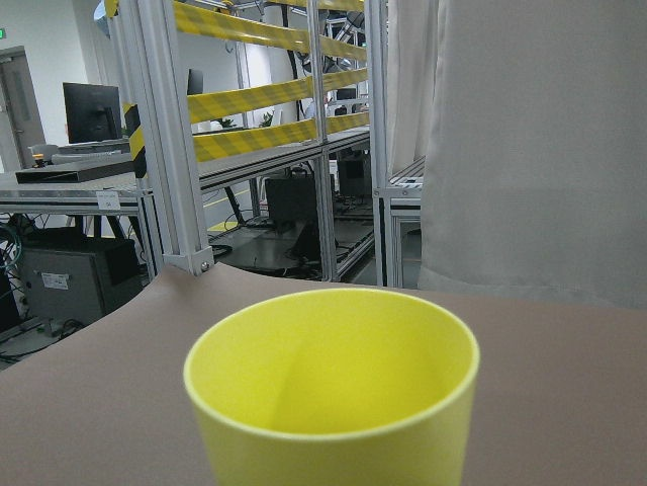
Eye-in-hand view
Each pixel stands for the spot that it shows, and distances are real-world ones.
Measured point to point, pixel <28, 287> and pixel <26, 274> are 6 centimeters apart.
From the lens, pixel <148, 290> is about 40 centimeters away.
The camera is separated from pixel <326, 293> by 16 centimeters.
Pixel <197, 402> lies at roughly 10 centimeters from the camera.
Between pixel <26, 274> and pixel <172, 381>, the nearer to the camera turns out to be pixel <172, 381>.
